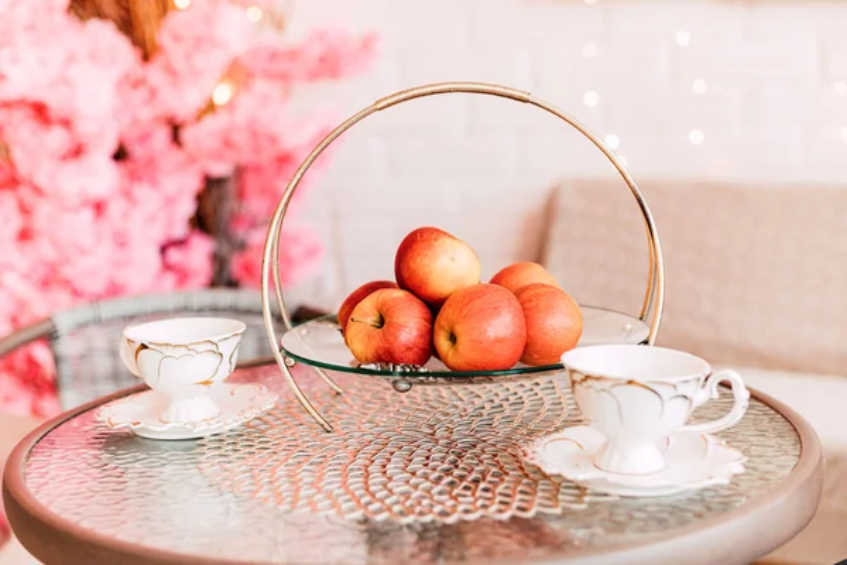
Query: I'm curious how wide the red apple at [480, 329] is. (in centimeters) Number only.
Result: 6.7
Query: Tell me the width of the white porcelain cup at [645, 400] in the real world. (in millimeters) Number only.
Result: 117
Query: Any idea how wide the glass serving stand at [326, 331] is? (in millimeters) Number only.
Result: 325
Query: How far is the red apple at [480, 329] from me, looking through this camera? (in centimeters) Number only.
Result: 109.2
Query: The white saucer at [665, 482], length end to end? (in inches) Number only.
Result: 6.1
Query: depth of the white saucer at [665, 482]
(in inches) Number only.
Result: 40.2
